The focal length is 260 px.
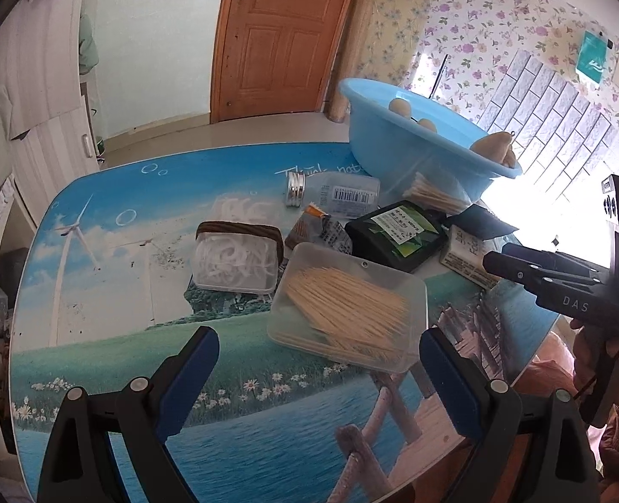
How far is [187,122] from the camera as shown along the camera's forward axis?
133.1cm

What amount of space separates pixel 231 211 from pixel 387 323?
5.14 inches

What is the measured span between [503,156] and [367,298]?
21.7 centimetres

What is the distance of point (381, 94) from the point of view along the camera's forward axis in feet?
1.092

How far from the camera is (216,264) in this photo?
0.147m

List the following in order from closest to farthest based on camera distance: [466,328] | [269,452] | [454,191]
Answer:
[269,452] → [466,328] → [454,191]

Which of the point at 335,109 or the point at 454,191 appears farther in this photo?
the point at 335,109

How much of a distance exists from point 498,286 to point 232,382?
10.11 inches

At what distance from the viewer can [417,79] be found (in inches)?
48.23

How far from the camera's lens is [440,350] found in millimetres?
85

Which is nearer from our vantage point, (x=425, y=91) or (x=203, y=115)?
(x=425, y=91)

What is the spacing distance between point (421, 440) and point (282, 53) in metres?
1.846

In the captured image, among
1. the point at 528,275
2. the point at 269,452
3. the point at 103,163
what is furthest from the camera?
the point at 103,163

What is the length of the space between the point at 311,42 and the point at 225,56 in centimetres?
59.5

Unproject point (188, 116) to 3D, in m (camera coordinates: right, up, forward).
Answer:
(-0.735, 0.818, 1.315)

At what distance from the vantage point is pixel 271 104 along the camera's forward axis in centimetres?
159.7

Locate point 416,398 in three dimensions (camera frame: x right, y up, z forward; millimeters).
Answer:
(66, -92, 135)

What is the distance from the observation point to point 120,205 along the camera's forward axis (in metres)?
0.198

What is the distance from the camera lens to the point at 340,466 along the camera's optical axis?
0.339ft

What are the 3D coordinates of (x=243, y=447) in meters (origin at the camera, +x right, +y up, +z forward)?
(-0.035, -0.100, 0.104)

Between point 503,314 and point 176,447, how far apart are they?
0.276 meters

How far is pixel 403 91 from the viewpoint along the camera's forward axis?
13.49 inches
